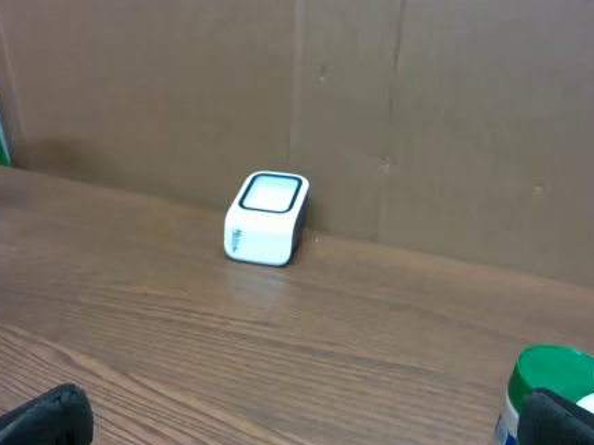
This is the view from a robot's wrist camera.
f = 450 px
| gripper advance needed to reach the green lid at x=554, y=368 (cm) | 14.9 |
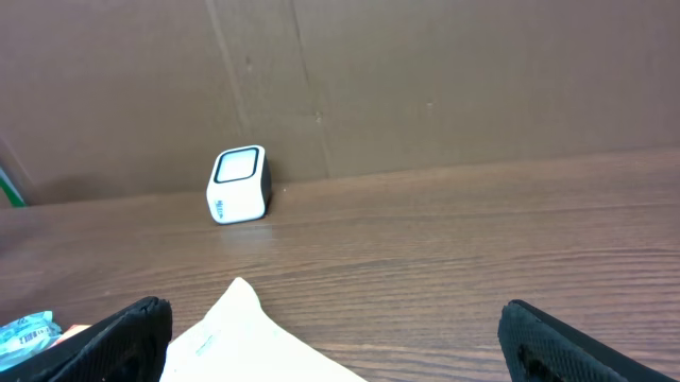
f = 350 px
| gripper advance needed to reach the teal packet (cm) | 19.1 |
